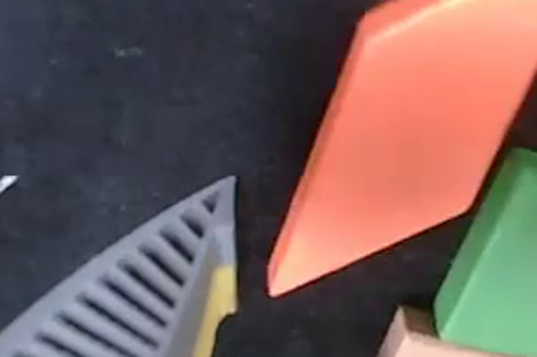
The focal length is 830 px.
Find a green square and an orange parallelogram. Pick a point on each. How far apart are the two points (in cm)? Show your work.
Green square: at (495, 299), depth ≈ 13.4 cm
Orange parallelogram: at (442, 59), depth ≈ 11.6 cm
Gap in the image plane ≈ 4.0 cm
Depth gap = 13.4 - 11.6 = 1.8 cm
Distance = √(gap in the image plane² + depth gap²) = √(4.0² + 1.8²) = 4.4 cm
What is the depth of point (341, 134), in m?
0.121
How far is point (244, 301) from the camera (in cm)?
14.2
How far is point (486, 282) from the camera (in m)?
0.132
